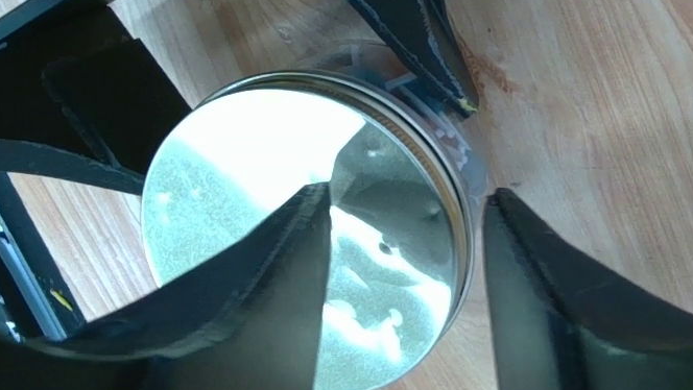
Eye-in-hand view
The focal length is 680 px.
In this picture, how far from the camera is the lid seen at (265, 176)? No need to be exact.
Roughly 16 cm from the viewpoint.

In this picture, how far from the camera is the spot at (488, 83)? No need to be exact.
Roughly 20 cm from the viewpoint.

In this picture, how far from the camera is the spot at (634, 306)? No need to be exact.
Roughly 8 cm from the viewpoint.

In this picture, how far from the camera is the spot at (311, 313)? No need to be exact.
Roughly 12 cm from the viewpoint.

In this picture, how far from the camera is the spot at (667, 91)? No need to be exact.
Roughly 19 cm from the viewpoint.

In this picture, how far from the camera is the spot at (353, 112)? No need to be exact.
Roughly 15 cm from the viewpoint.

